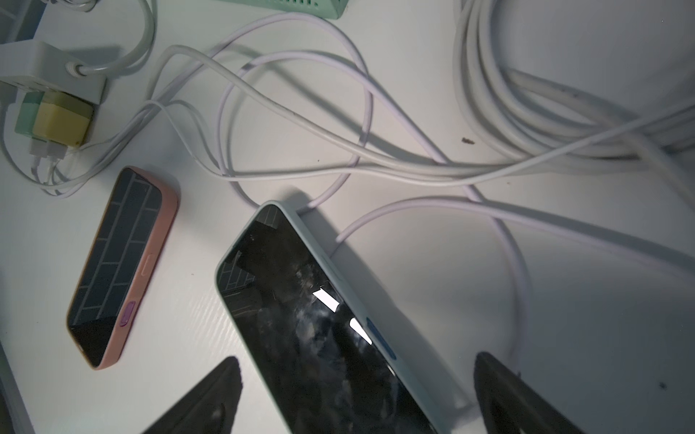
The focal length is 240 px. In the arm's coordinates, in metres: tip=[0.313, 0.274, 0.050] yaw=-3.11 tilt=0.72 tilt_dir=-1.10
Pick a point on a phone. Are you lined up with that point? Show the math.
Phone: pixel (319, 319)
Where the gripper would land if lowered vertically: (368, 347)
Offset right in the image ≈ -0.027 m
Offset up in the image ≈ 0.010 m
Image right, in the arm's axes = (cos(yaw), sin(yaw)) = (cos(-3.11), sin(-3.11)) = (-1.000, -0.032)
Image up, in the arm's axes = (-sin(yaw), cos(yaw)) = (0.032, -1.000)
Move = offset right · image right + offset up · image up = -0.027 · (-1.000, -0.032) + 0.010 · (0.032, -1.000) = (0.027, -0.009) m
New position = tip + move = (0.313, 0.274) + (0.027, -0.009) = (0.340, 0.265) m
Distance to move = √(0.027² + (-0.009)²) = 0.028 m
Lined up (within 0.02 m)? 0.028 ≥ 0.02, so no
